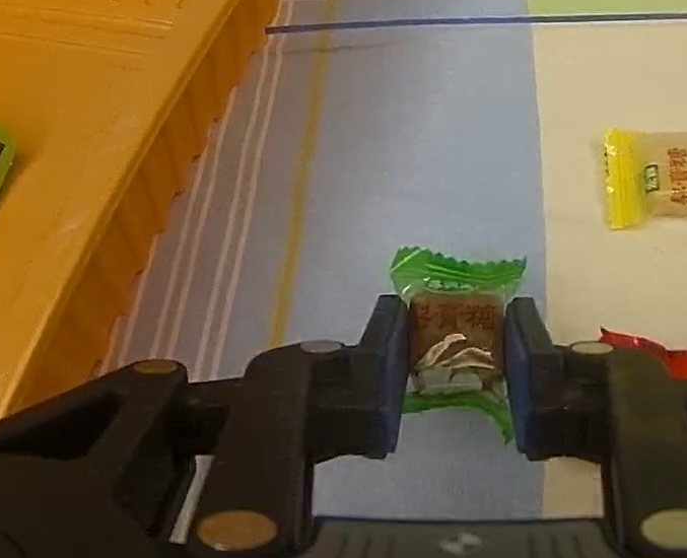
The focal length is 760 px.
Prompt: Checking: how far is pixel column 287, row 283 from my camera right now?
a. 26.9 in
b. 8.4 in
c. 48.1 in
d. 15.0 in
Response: b.

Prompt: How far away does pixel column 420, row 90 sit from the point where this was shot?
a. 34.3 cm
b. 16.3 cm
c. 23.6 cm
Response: c.

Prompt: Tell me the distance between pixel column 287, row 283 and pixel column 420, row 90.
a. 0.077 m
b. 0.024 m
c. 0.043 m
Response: a.

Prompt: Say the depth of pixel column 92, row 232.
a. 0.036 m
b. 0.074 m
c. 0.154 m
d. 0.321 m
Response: c.

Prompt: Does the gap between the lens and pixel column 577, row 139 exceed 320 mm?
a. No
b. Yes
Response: a.

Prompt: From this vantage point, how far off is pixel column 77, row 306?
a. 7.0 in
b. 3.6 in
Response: a.

